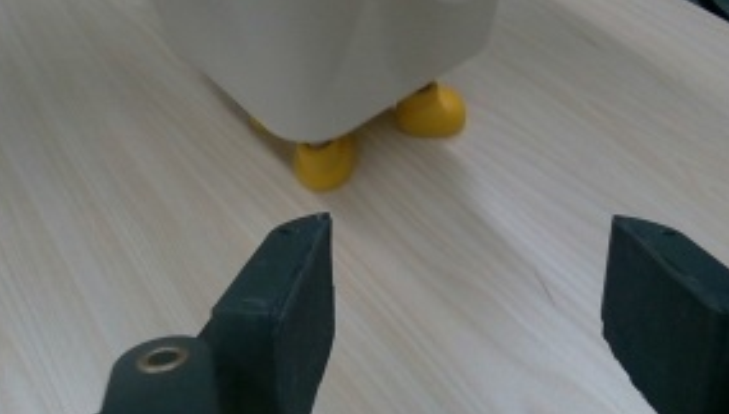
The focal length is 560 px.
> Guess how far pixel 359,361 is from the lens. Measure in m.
It's about 0.263 m away.
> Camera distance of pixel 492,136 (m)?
Depth: 0.352 m.
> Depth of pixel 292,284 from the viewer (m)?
Maybe 0.078 m.
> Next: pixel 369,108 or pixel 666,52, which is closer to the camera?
Pixel 369,108 sits closer.
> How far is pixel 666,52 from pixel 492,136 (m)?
My estimate is 0.172 m.
